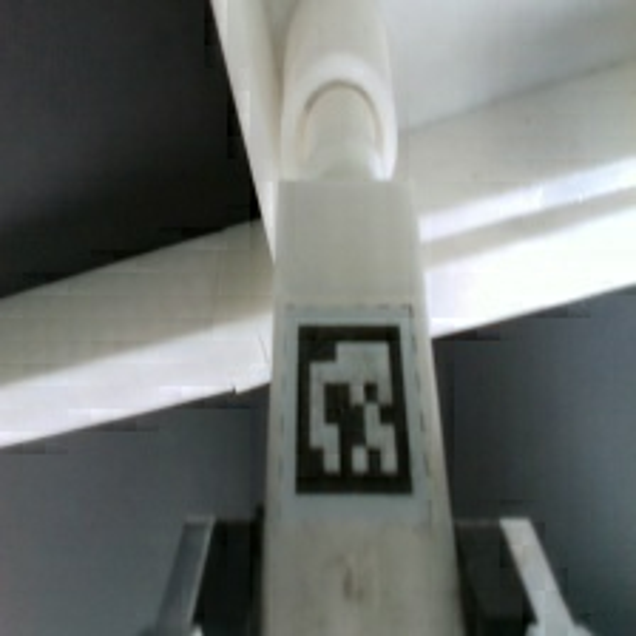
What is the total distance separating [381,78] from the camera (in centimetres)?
10.3

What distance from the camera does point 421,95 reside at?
0.499 feet

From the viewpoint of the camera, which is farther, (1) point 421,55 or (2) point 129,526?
(2) point 129,526

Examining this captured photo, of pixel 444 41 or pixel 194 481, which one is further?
pixel 194 481

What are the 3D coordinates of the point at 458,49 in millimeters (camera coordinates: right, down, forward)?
(44, -48, 145)

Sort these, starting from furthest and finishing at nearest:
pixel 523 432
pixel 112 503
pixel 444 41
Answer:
1. pixel 112 503
2. pixel 523 432
3. pixel 444 41

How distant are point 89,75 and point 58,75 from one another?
11mm

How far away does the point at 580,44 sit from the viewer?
14.4 centimetres

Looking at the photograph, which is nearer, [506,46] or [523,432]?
[506,46]

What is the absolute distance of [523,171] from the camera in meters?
0.14

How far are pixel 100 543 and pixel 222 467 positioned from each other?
102 millimetres

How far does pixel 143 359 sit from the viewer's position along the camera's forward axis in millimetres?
167

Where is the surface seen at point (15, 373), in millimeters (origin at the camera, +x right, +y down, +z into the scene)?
(-121, 13, 177)

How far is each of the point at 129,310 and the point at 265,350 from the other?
0.180 ft

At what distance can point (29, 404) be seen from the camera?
0.585 feet

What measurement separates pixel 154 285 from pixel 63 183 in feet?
0.13

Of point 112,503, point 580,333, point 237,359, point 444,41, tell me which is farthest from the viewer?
point 112,503

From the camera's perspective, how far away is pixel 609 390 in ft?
0.74

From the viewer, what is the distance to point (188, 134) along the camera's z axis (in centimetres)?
16.0

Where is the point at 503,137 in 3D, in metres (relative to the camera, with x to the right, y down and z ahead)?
(0.060, -0.032, 0.148)

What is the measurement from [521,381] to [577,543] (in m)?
0.12

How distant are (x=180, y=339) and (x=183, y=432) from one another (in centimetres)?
8.6

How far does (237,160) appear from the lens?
16.5 centimetres
